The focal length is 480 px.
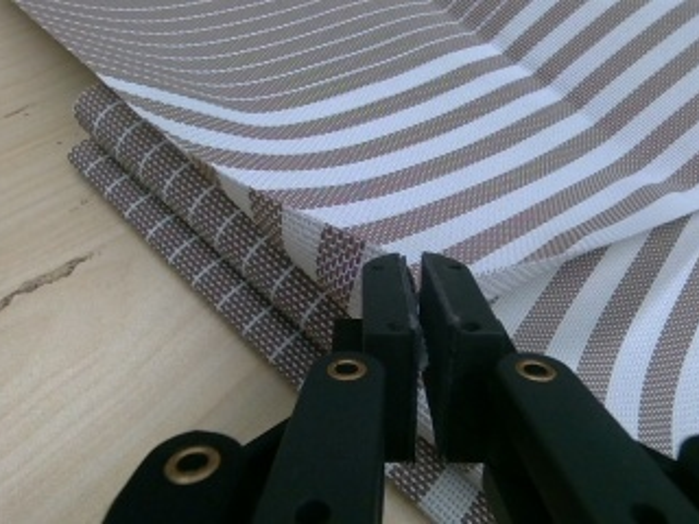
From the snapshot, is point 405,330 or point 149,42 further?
point 149,42

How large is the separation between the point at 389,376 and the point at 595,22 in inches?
10.69

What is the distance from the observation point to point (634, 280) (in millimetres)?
192

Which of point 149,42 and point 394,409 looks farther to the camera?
point 149,42

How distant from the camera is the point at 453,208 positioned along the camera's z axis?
0.20 metres

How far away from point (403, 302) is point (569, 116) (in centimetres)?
21.5

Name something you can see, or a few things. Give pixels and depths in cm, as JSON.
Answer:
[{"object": "mat", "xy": [516, 132], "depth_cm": 23.6}]

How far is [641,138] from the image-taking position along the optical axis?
0.24 metres

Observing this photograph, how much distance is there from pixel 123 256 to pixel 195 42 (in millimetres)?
126

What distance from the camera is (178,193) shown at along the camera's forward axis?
0.16 metres

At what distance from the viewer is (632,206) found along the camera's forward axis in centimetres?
21.4

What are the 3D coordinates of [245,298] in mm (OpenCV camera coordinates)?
(-34, 12, 159)

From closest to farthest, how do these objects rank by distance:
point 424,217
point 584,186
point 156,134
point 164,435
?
1. point 164,435
2. point 156,134
3. point 424,217
4. point 584,186

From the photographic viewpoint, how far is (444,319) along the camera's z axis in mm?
82

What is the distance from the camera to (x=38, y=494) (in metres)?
0.13

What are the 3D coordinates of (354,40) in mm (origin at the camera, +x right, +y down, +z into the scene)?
(3, -123, 262)

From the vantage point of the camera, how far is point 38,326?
6.15 inches

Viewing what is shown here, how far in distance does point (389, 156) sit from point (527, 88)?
0.11 m
